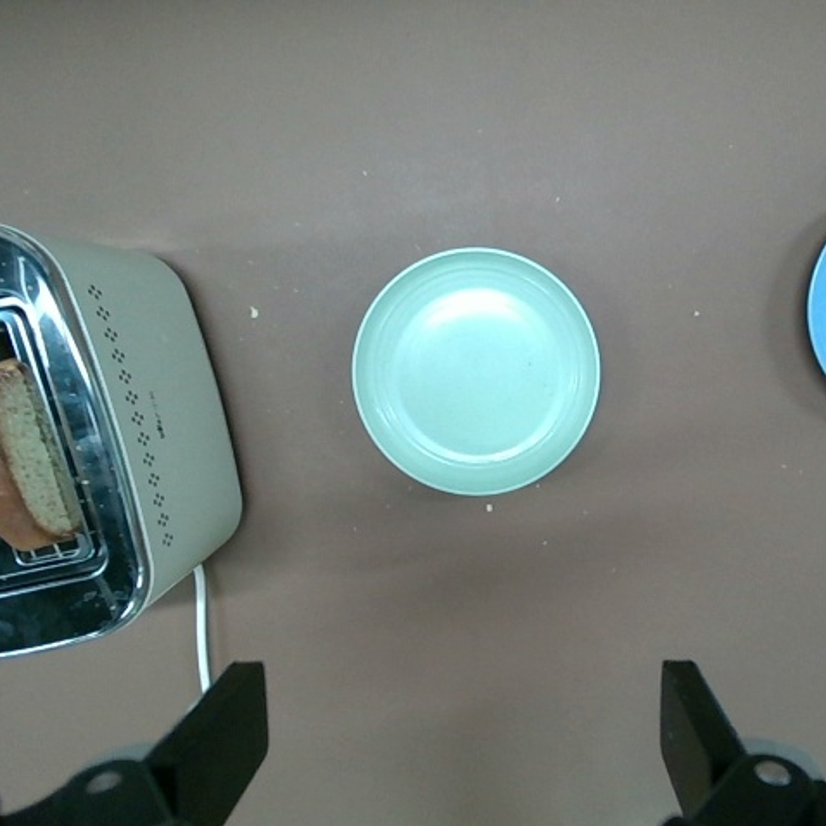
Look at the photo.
Operator: After turning this image 90 degrees to the right, is the toaster in the top or bottom half?
Robot: top
Operator: In a per-half count of items, which half's total, right or left, does the toaster add to?
Robot: left
